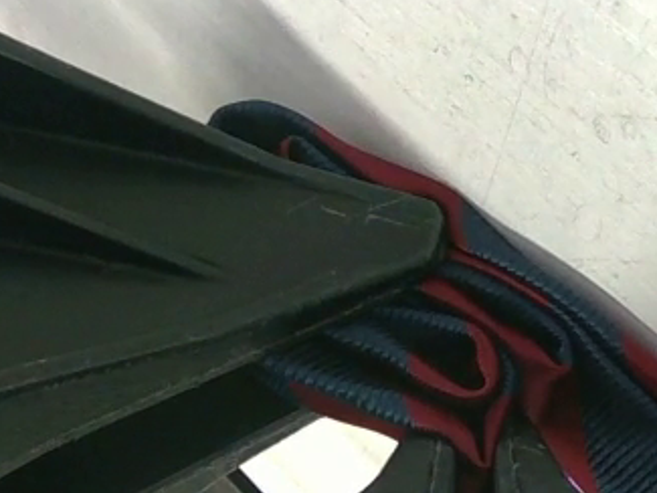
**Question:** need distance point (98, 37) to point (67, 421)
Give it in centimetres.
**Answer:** approx. 12.5 cm

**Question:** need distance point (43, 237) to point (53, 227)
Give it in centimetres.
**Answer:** approx. 0.3 cm

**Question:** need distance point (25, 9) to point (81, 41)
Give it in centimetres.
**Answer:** approx. 2.8 cm

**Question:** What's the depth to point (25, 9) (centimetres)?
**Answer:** approx. 25.0 cm

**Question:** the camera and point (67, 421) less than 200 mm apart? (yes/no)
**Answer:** yes

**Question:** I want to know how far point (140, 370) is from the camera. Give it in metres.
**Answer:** approx. 0.128 m

